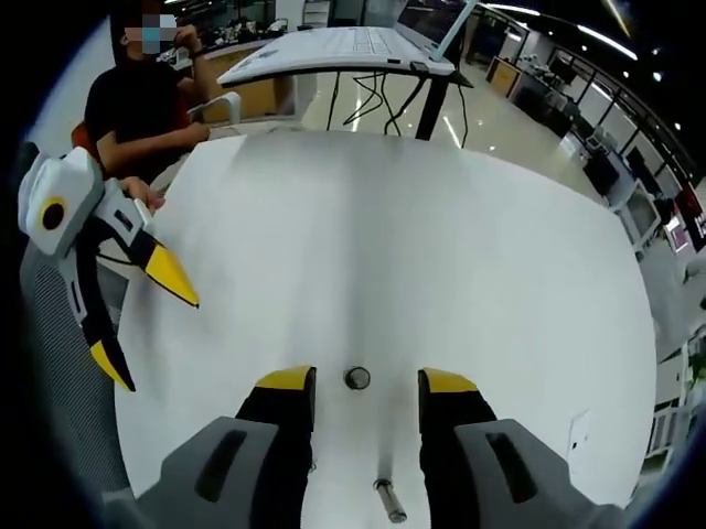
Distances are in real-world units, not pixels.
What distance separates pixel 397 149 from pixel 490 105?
149.24 inches

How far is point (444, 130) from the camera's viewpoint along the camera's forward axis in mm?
1836

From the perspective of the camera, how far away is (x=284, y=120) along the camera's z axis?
1583 millimetres

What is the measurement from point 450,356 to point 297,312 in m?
0.145

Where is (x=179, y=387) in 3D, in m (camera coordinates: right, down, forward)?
(-0.173, 0.112, 0.148)

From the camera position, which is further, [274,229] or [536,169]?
[536,169]

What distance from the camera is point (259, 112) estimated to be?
1.532 metres

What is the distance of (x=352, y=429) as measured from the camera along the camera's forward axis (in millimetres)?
159

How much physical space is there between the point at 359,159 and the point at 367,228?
0.390 feet

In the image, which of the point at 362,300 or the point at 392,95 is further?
the point at 392,95

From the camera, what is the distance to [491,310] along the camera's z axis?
0.219 metres

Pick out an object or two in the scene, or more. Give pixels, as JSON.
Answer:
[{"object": "person", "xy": [142, 99]}]

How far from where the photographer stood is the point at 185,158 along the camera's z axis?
47.9 centimetres

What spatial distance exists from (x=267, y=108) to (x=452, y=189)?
1.967 m

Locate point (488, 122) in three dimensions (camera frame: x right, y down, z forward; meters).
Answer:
(1.548, -1.807, 2.153)

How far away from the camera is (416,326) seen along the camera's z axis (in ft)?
0.668

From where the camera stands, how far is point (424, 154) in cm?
31.7
